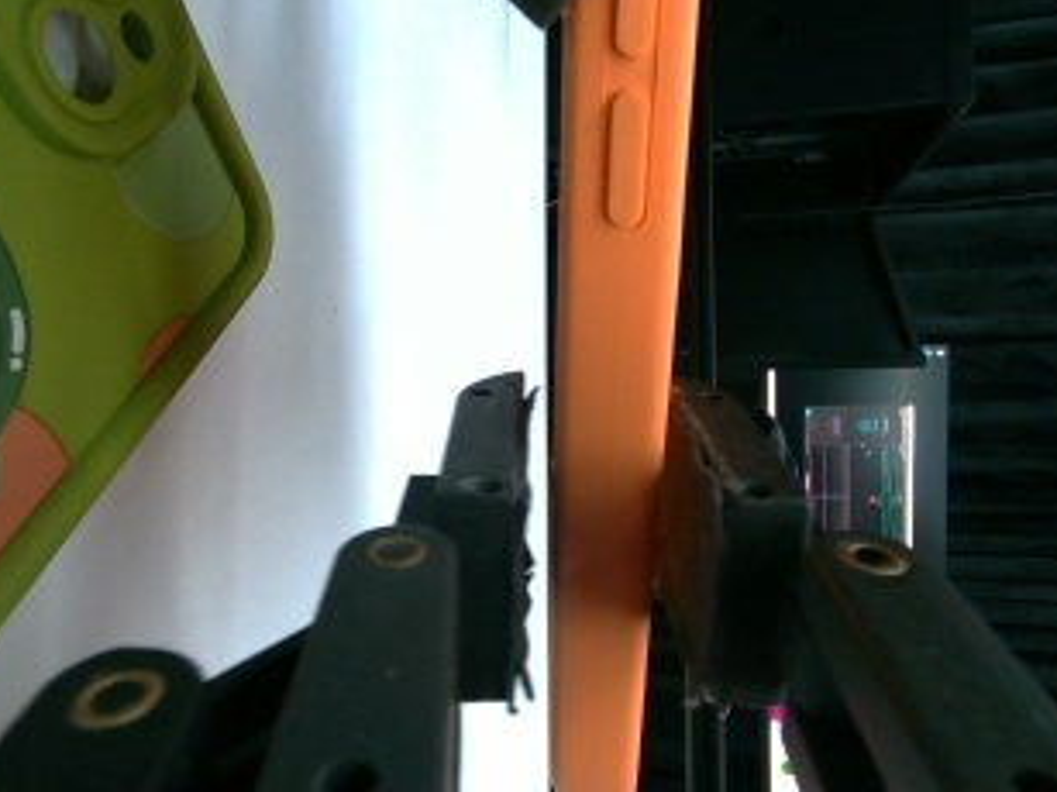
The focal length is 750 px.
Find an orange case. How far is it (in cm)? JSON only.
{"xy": [635, 8], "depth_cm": 7.0}
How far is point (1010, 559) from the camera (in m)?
1.95
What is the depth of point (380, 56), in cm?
23.0
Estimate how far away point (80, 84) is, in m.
0.10
